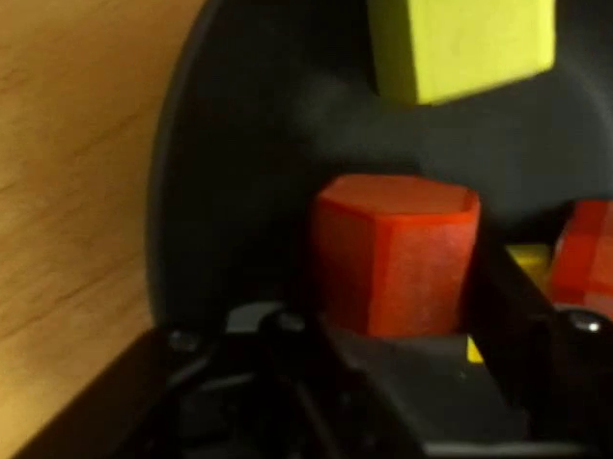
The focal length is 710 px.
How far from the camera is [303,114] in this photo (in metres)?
0.171

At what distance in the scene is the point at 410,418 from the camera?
0.196 meters

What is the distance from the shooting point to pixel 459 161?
193mm

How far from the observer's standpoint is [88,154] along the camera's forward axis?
17.6cm

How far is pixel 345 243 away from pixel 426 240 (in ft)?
0.059

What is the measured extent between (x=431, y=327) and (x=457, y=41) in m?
0.062

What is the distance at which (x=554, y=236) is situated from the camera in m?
0.204

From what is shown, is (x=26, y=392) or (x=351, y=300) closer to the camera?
(x=351, y=300)

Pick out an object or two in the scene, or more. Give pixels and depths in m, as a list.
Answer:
- red block (398,256): 0.149 m
- yellow block (463,25): 0.153 m

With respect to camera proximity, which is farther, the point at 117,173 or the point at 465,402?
the point at 465,402

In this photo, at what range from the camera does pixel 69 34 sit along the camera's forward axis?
0.171 metres

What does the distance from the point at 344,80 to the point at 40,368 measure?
106 mm

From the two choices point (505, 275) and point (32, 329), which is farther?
point (32, 329)

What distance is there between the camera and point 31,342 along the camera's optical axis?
178mm

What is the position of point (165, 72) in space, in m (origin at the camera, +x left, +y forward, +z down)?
(0.036, 0.179, -0.040)

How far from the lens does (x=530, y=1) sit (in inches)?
6.05

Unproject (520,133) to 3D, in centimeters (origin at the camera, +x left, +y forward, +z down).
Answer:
(-5.8, 19.5, -2.6)

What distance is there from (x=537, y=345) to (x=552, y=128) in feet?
0.276
